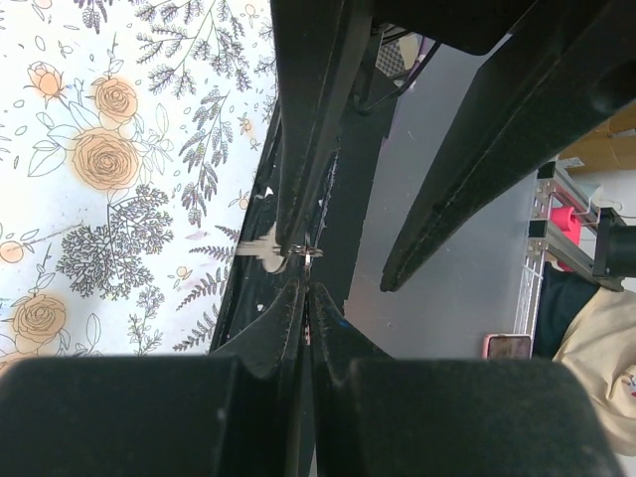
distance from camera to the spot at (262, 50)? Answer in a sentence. It's about 32.6 cm away.
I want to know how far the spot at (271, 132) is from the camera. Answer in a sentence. The camera is 33.3 cm from the spot at (271, 132).
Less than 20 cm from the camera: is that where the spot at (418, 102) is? No
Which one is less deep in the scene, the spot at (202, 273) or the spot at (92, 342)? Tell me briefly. the spot at (92, 342)
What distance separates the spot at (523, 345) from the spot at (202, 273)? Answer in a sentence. It's about 56.0 cm.
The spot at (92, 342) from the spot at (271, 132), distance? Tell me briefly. Around 20.9 cm, point to point.
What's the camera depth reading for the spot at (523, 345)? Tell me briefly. Roughly 62.8 cm from the viewpoint.
